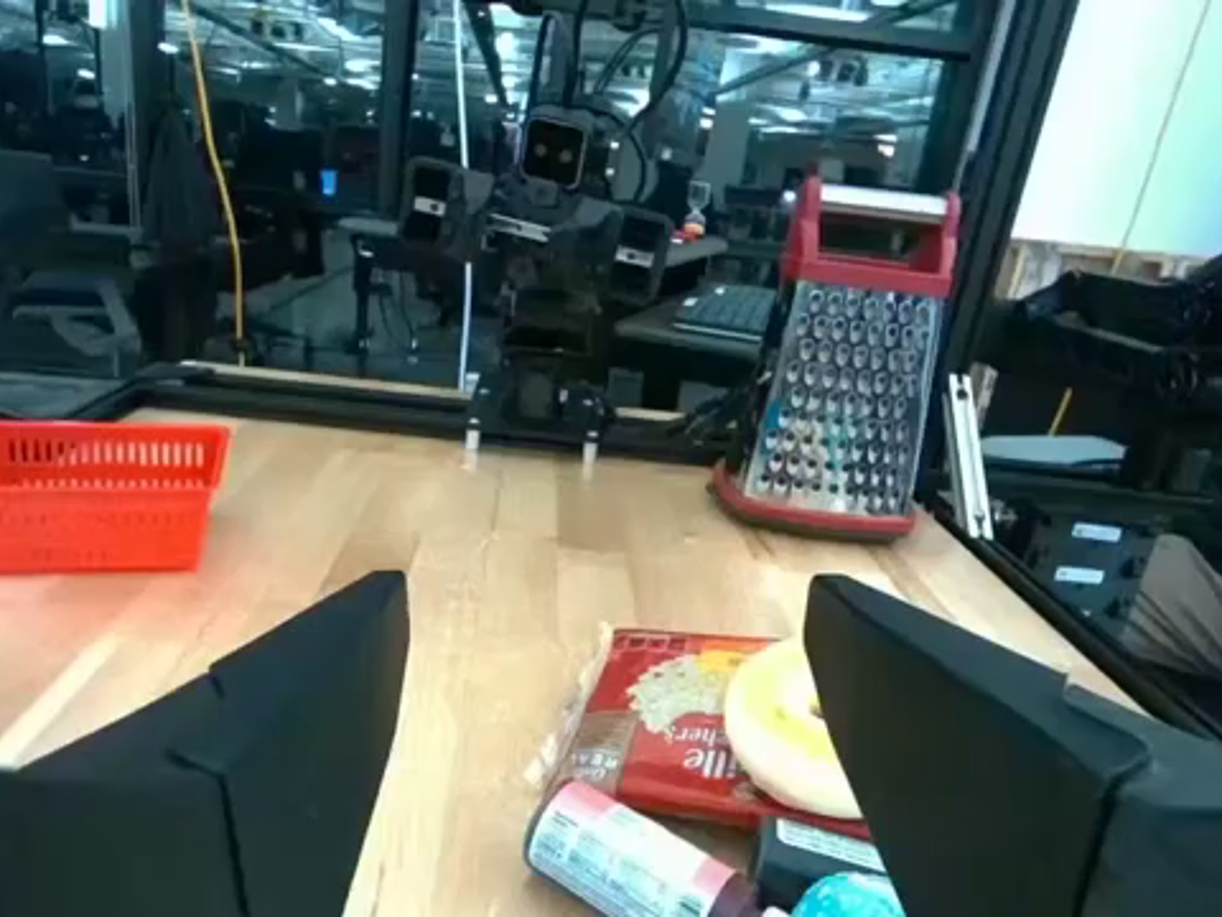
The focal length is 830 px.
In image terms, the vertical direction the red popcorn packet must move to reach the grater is up.
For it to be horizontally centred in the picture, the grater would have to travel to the left.
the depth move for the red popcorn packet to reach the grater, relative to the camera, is farther
